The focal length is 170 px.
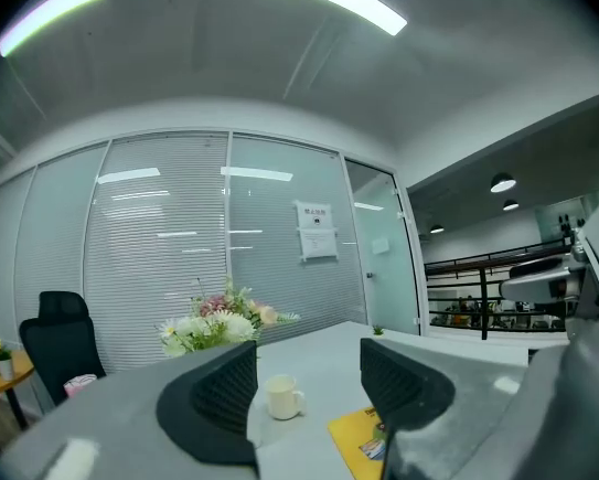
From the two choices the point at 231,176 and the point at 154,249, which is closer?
the point at 154,249

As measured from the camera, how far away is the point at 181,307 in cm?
84.4

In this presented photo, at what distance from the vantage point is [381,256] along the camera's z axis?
2219mm

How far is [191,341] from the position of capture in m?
0.176

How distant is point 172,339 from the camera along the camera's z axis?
0.551 feet

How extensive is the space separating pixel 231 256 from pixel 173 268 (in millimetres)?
371

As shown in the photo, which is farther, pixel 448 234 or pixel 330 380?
pixel 448 234

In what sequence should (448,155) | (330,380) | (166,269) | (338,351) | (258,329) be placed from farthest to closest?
(448,155)
(166,269)
(338,351)
(330,380)
(258,329)

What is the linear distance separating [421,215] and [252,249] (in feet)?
18.990

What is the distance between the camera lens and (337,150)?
1653 millimetres

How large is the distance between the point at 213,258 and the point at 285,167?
3.033 ft

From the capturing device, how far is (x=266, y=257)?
112.5 cm

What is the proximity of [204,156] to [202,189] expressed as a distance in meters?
0.299

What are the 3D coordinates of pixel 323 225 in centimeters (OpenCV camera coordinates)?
(19.8, -12.0, 135.7)

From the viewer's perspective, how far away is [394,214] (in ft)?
6.629

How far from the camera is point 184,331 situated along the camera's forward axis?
18.0 cm

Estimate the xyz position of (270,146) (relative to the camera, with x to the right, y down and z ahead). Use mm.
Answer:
(-253, -824, 1375)
